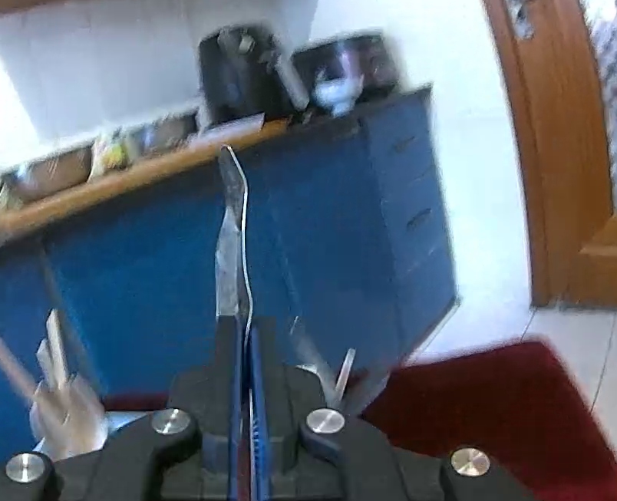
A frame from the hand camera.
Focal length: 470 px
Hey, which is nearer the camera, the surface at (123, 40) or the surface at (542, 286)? the surface at (123, 40)
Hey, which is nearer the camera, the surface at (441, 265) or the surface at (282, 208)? the surface at (282, 208)
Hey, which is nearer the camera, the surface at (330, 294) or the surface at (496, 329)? the surface at (330, 294)
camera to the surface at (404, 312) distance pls 1.42 meters
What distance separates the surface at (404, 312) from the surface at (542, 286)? 0.51 meters
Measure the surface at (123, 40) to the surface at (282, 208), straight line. 0.74 meters
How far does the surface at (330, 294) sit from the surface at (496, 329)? 0.68 meters
